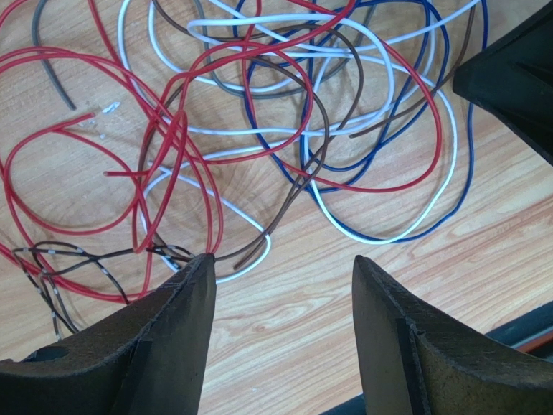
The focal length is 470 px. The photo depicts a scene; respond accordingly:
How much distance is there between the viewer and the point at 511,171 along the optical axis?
247 millimetres

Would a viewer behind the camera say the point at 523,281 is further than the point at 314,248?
Yes

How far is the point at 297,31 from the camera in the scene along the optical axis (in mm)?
209

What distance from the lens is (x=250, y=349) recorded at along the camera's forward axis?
26.1 centimetres

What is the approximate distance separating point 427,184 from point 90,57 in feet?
0.558

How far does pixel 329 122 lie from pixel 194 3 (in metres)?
0.080

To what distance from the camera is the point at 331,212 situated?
240 mm

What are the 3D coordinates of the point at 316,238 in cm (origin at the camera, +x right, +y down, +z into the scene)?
(2.1, 1.6, 24.4)

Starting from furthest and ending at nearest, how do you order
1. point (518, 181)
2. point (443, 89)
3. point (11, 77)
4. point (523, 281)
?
point (523, 281) > point (518, 181) > point (443, 89) > point (11, 77)

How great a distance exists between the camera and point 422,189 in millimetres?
243

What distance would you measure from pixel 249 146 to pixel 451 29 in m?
0.110

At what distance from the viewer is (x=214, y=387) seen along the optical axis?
0.266m

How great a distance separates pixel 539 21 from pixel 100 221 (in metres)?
0.203

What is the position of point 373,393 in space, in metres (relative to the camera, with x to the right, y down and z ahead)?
(0.023, 0.044, 0.111)

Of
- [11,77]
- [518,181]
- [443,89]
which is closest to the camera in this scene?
[11,77]

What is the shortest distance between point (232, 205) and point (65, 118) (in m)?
0.084

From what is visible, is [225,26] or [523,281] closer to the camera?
[225,26]

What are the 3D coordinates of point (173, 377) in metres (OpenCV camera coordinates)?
(-0.021, 0.034, 0.094)

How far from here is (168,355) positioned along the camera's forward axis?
0.294ft

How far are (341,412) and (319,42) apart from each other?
0.750 ft

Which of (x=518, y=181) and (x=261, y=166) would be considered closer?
(x=261, y=166)

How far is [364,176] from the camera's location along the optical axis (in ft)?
0.775

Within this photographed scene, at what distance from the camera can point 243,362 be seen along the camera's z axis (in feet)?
0.862
